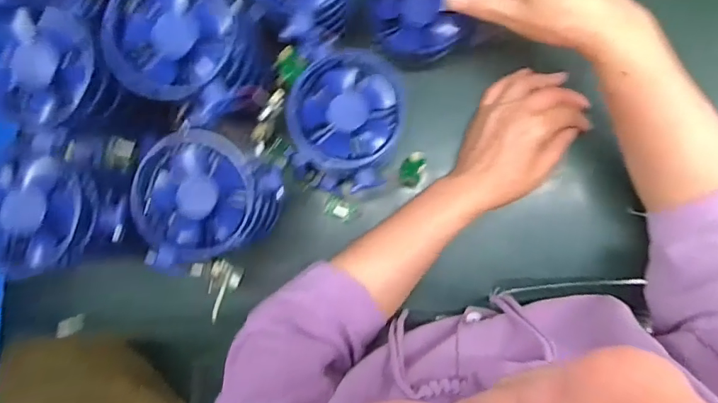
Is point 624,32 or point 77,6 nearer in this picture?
point 624,32

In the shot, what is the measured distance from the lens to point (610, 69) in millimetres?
344

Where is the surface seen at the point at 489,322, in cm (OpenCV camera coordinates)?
(10.6, 9.8, 37.5)

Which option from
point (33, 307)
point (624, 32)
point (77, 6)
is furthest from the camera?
point (33, 307)

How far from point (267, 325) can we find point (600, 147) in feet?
1.252

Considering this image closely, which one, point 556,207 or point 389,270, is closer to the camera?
point 389,270

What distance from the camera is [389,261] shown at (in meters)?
0.399

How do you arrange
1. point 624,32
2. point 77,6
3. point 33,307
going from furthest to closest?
point 33,307
point 77,6
point 624,32

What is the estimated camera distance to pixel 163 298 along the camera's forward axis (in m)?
0.529

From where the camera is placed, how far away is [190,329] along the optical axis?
1.818 feet

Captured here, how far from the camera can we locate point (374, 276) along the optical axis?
0.396 metres

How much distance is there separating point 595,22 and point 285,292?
1.051 feet

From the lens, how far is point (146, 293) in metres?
0.518

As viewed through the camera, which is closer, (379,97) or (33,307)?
(379,97)

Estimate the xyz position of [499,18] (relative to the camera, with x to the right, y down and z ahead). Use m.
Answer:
(0.111, -0.144, 0.370)

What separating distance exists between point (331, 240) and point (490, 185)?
17.6 cm

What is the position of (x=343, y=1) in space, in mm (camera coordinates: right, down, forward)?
(-12, -160, 373)

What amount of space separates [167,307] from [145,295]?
30 mm

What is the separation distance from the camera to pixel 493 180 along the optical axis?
402 millimetres

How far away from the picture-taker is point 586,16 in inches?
13.14

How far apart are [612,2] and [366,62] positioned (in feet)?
0.590

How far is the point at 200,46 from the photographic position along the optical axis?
0.349m

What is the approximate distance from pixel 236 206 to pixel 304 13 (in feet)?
0.529
